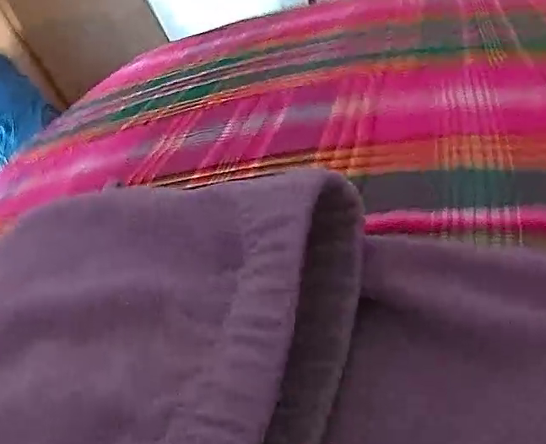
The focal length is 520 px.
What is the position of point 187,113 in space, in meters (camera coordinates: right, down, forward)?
(-0.066, -0.091, 0.415)

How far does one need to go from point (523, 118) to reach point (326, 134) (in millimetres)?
112

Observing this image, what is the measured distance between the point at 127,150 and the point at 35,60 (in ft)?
3.046

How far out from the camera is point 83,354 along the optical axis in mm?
158

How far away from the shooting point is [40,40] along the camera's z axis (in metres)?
1.149

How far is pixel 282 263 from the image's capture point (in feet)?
0.469

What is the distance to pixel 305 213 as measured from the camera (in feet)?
0.495

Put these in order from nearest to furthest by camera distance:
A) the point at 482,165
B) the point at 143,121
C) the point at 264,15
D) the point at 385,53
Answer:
the point at 482,165 → the point at 385,53 → the point at 143,121 → the point at 264,15

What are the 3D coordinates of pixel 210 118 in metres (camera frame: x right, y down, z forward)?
(-0.044, -0.079, 0.385)

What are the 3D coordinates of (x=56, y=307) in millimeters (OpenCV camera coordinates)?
(-79, 28, 175)

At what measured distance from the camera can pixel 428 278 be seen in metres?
0.153

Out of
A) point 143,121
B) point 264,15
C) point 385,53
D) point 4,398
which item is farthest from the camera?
point 264,15

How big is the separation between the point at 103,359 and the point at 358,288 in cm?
8.2

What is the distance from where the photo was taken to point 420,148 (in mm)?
256

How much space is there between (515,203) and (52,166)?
0.390m

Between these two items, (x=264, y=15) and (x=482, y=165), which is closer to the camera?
(x=482, y=165)

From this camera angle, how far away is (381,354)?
143 mm

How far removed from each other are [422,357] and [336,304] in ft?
0.095

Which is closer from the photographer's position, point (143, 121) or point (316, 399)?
point (316, 399)

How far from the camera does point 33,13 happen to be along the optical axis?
1130 millimetres

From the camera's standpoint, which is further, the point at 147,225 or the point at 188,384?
the point at 147,225

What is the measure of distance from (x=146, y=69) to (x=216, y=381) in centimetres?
56.9

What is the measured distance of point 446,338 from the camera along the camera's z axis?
0.139m
